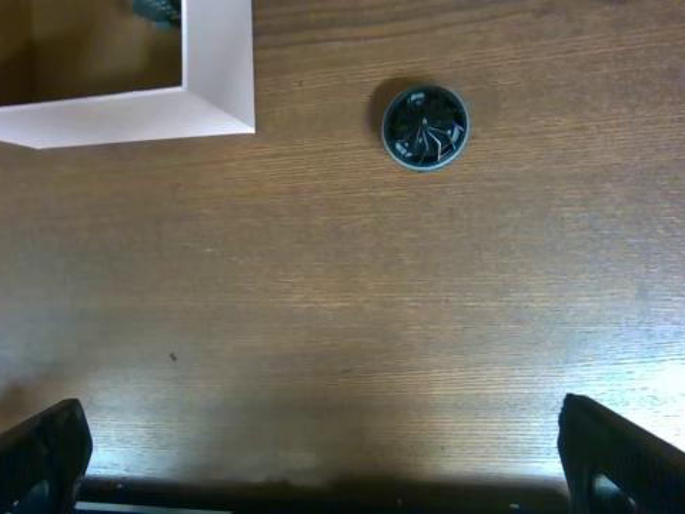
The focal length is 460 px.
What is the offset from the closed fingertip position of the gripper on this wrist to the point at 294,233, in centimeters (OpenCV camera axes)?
(-2.8, -5.1, 23.5)

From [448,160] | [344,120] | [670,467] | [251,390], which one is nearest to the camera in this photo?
[670,467]

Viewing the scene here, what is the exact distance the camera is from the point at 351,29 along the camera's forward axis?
0.315 meters

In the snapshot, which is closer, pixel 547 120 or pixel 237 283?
pixel 547 120

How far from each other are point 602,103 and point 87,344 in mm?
408

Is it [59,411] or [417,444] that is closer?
[59,411]

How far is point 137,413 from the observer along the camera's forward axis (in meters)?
0.357

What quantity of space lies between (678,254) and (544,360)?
10.2 cm

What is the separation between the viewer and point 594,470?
8.4 cm

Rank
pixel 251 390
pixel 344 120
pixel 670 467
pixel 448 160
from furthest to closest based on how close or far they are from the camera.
pixel 251 390, pixel 344 120, pixel 448 160, pixel 670 467

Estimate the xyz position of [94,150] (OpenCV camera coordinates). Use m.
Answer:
(-0.195, -0.084, 0.350)

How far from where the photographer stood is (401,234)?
1.045ft

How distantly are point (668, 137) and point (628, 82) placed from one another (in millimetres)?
41

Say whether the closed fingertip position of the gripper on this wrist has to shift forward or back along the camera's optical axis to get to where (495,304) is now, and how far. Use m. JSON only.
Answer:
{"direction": "forward", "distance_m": 0.217}

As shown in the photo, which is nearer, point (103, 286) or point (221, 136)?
point (221, 136)

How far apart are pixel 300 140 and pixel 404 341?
158mm

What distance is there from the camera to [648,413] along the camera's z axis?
0.302m

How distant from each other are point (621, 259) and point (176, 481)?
35.6 cm

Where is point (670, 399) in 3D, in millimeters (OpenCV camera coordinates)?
(203, 88, 300)

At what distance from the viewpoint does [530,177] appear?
0.304 meters

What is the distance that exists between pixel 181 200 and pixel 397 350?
0.192 meters

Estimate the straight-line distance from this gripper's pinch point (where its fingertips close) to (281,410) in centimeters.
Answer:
25.9

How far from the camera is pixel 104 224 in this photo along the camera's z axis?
35.2 cm

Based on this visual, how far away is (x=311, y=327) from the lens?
1.088ft

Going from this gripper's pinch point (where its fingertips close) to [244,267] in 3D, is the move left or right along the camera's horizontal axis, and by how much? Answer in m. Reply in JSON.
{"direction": "left", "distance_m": 0.066}

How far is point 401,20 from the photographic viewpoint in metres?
0.310

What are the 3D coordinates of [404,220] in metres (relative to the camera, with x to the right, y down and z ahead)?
(0.041, -0.025, 0.318)
